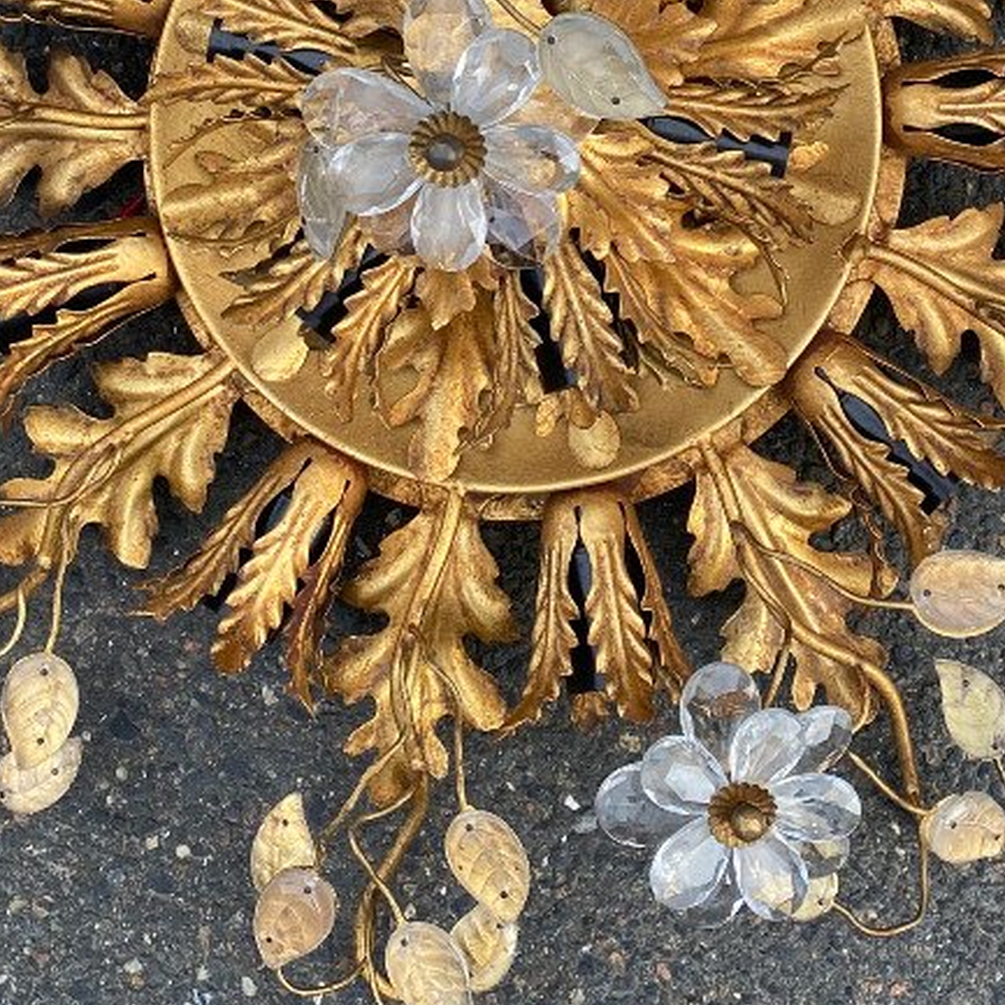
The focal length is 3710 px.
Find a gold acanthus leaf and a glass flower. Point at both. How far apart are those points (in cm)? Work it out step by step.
Gold acanthus leaf: at (421, 644), depth ≈ 147.4 cm
Glass flower: at (437, 142), depth ≈ 120.2 cm
Gap in the image plane ≈ 20.9 cm
Depth gap = 147.4 − 120.2 = 27.2 cm
Distance = √(gap in the image plane² + depth gap²) = √(20.9² + 27.2²) = 34.3 cm
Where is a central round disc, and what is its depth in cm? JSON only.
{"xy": [653, 400], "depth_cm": 146.3}
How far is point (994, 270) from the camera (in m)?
1.468
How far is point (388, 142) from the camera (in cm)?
119.9
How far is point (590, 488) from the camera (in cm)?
147.2
